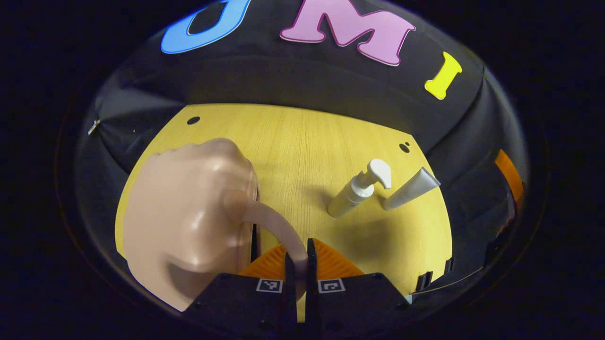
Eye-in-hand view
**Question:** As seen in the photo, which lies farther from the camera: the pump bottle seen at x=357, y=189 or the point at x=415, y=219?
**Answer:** point at x=415, y=219

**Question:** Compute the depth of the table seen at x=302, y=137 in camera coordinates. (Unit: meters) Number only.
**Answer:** 0.447

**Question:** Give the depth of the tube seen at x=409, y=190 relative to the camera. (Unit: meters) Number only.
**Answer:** 0.274

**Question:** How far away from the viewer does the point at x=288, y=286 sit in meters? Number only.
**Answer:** 0.065

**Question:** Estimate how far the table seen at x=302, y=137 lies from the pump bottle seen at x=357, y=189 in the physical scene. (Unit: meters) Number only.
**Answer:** 0.282

